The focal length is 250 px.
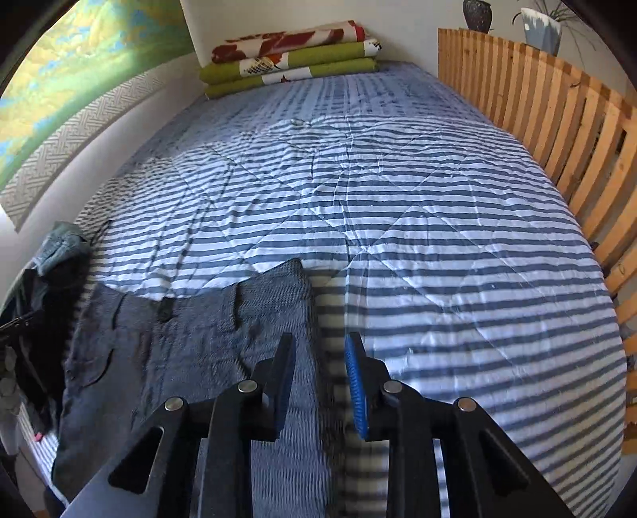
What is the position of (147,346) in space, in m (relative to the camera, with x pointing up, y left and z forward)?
(-0.081, 0.197, 0.225)

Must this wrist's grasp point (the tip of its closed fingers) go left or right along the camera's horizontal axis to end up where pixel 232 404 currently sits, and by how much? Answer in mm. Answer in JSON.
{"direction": "left", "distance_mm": 30}

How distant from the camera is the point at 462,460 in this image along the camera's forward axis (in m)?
0.047

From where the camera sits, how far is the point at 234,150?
1.455ft

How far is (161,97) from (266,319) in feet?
4.156

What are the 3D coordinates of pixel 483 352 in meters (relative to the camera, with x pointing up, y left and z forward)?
(-0.070, -0.149, 0.180)

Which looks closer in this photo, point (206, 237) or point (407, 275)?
point (407, 275)

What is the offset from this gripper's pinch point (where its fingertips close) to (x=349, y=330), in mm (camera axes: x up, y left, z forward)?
(-12, -25, 86)

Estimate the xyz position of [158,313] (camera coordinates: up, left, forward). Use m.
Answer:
(-0.046, 0.193, 0.249)

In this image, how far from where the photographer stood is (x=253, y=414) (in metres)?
0.071

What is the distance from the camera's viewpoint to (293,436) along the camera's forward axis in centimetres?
15.3

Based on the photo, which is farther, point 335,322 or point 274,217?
point 274,217

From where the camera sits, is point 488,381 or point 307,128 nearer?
point 488,381

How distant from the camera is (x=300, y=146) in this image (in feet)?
1.322

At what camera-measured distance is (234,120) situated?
0.576 m

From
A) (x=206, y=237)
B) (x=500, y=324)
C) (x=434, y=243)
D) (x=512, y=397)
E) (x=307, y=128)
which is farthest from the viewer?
(x=307, y=128)

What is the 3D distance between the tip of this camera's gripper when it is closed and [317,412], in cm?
7.1

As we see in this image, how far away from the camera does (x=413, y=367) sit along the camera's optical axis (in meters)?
0.187

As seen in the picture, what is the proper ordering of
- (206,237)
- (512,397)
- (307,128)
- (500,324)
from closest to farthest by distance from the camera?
(512,397) < (500,324) < (206,237) < (307,128)

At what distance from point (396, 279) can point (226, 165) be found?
374mm

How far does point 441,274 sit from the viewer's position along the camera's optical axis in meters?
0.228

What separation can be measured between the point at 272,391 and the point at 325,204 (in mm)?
261

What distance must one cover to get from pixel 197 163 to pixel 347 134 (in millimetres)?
321

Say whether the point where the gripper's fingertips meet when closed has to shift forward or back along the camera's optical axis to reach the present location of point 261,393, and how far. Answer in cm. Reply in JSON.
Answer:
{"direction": "back", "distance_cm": 5.0}

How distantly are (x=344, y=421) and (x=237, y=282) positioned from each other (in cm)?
17.3

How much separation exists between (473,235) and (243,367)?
11.09 inches

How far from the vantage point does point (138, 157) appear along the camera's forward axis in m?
0.643
